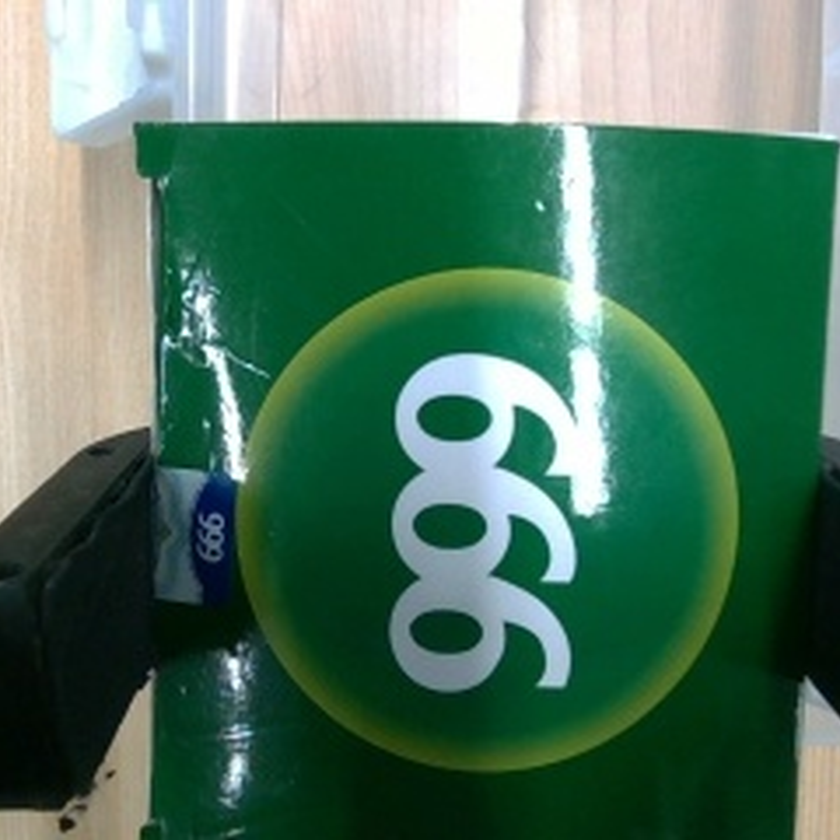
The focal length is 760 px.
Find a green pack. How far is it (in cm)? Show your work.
Location: (495, 313)
Opposite edges: (162, 481), (813, 481)
Size in pixels = 813 - 162 = 651 px
True size ~ 7.2 cm
Distance = focal length * true size / size in pixels = 760 * 7.2 / 651 = 8.4 cm
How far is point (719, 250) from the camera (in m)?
0.079
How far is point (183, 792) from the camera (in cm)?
8.6
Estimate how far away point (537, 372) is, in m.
0.080
